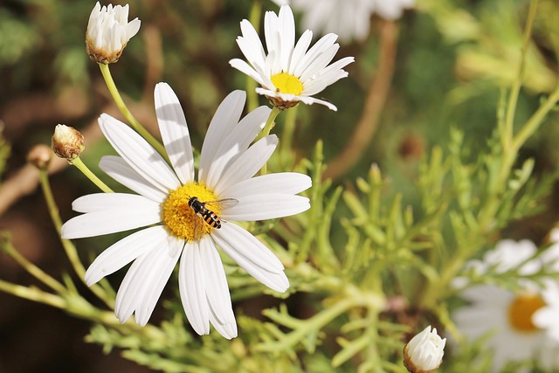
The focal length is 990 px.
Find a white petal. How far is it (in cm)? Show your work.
Position in the image: (174, 132)
Opposite edges: (161, 83), (187, 182)
Apparent size = sqrt((187 - 161)**2 + (182 - 83)**2) = 102 px
Physical size ~ 2.0 cm
Depth = focal length * physical size / apparent size = 990 * 2.0 / 102 = 19.4 cm
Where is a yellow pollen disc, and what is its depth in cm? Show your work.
Position in the image: (184, 213)
Opposite edges: (181, 238), (192, 183)
Apparent size = sqrt((192 - 181)**2 + (238 - 183)**2) = 56 px
Physical size ~ 1.1 cm
Depth = focal length * physical size / apparent size = 990 * 1.1 / 56 = 19.4 cm
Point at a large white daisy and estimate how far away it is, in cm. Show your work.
Position in the image: (181, 219)
Opposite edges: (123, 321), (244, 93)
Apparent size = sqrt((244 - 123)**2 + (321 - 93)**2) = 258 px
Physical size ~ 4.9 cm
Depth = focal length * physical size / apparent size = 990 * 4.9 / 258 = 18.8 cm
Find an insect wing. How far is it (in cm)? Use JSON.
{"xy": [221, 203], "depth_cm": 19.5}
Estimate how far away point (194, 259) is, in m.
0.192
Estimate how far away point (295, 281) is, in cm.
21.7
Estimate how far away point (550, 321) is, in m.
0.258
